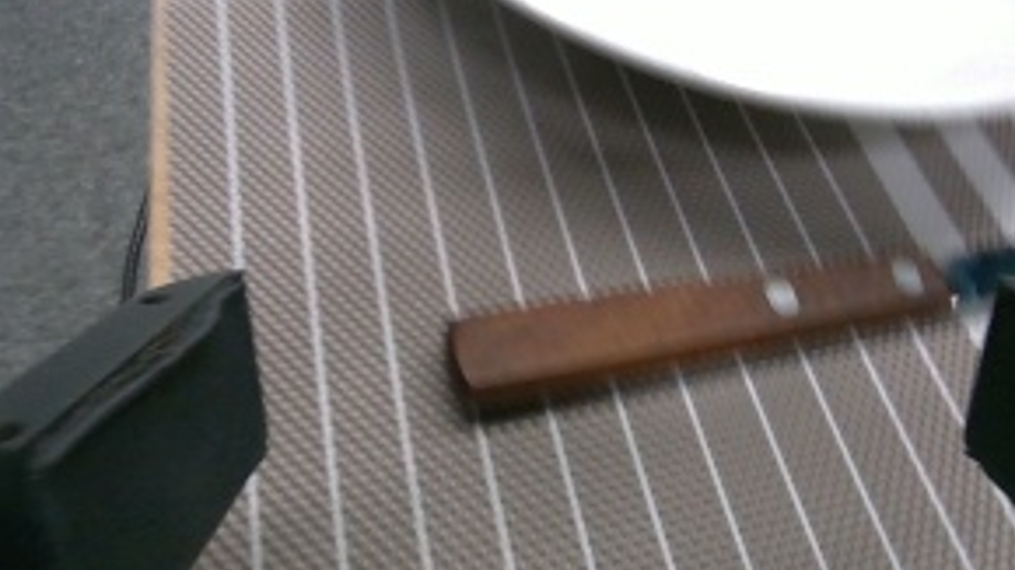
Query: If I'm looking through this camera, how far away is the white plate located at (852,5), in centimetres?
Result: 19.3 cm
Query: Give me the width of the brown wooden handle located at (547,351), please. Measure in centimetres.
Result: 1.4 cm
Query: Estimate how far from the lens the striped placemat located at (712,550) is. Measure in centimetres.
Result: 12.6 cm
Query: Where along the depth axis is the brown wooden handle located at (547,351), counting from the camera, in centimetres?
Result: 13.4 cm
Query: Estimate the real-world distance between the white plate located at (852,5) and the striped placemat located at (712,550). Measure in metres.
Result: 0.144 m
